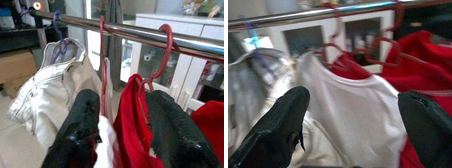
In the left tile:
The camera sees the point at 140,60 at a depth of 0.92 m.
The 3D distance between the point at 158,21 and the point at 140,60 comes to 0.26 m.
In camera coordinates, the point at 39,84 has a depth of 0.28 m.
The point at 115,16 has a depth from the camera of 1.17 m.
The distance from the camera to the point at 177,88 is 0.80 m.
The camera sees the point at 210,69 at a depth of 0.72 m.
